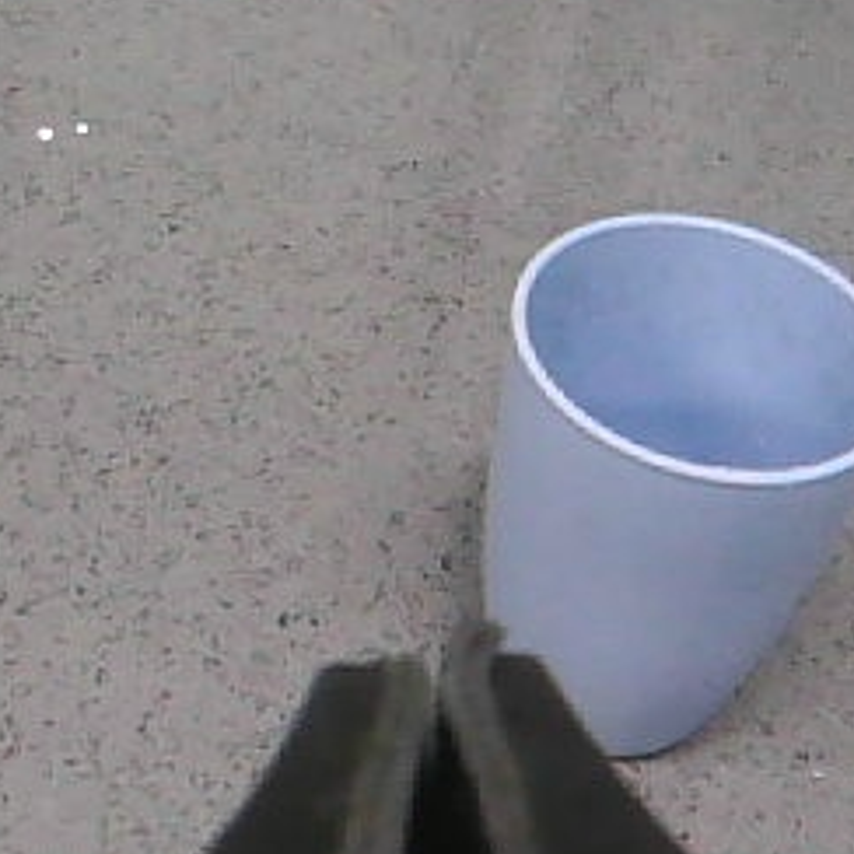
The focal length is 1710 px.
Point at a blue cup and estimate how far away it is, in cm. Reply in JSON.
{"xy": [708, 383], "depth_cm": 38.3}
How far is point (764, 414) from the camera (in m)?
0.377
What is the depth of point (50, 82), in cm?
54.9
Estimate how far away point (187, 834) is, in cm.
35.5
